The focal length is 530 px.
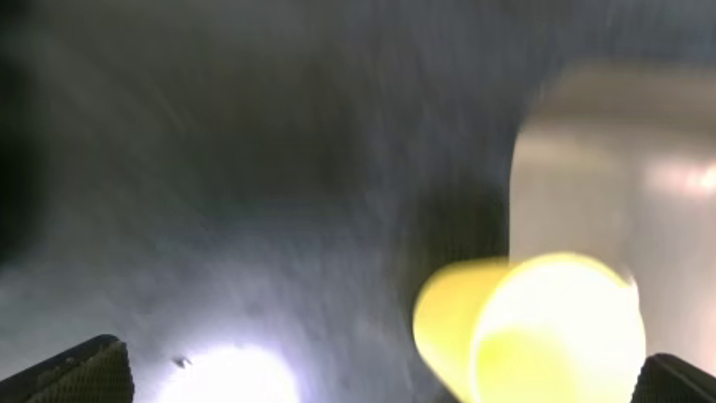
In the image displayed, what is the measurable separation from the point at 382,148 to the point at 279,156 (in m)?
0.054

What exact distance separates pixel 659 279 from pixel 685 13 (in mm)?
178

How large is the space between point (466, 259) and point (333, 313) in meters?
0.078

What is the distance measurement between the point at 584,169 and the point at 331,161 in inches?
6.12

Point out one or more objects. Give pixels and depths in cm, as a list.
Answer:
- yellow cup (552, 356): 23.6 cm

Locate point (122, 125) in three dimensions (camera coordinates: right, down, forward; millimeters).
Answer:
(-105, -34, 236)

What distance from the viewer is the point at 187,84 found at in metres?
0.246

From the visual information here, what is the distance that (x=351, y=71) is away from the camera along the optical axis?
0.273 m

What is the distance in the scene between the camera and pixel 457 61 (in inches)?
11.51

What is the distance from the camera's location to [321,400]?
0.255 m

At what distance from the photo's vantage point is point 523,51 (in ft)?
1.006

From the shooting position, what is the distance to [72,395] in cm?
7.8

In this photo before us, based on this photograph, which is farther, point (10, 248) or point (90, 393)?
point (10, 248)

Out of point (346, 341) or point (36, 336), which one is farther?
point (346, 341)

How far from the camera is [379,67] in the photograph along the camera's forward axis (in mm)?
278

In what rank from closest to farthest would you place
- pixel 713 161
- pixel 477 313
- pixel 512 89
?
pixel 477 313
pixel 512 89
pixel 713 161

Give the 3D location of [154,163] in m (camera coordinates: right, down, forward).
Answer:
(-0.092, -0.017, 0.240)

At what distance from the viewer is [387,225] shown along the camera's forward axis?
0.274 m
